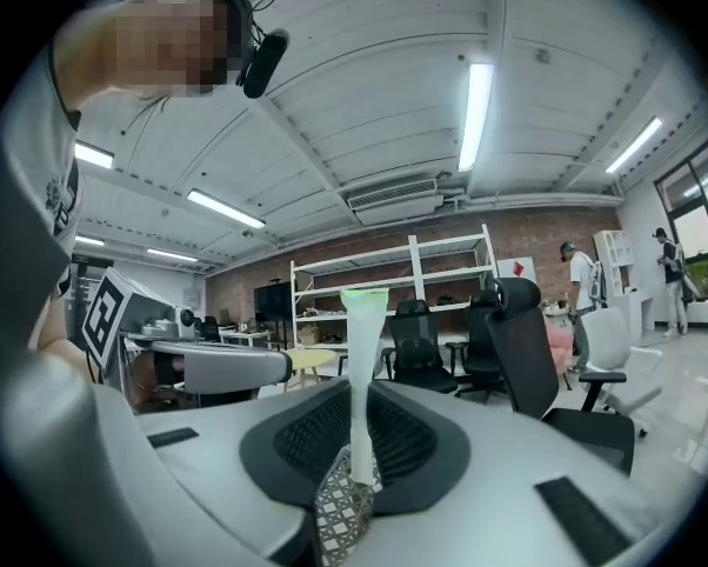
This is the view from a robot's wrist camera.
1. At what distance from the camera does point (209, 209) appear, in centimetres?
219.3
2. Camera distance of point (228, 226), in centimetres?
254.3
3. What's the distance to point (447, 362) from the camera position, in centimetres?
187.8
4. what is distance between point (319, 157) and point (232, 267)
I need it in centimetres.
380.5
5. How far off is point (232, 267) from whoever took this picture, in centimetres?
415.4
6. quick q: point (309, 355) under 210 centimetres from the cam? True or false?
true
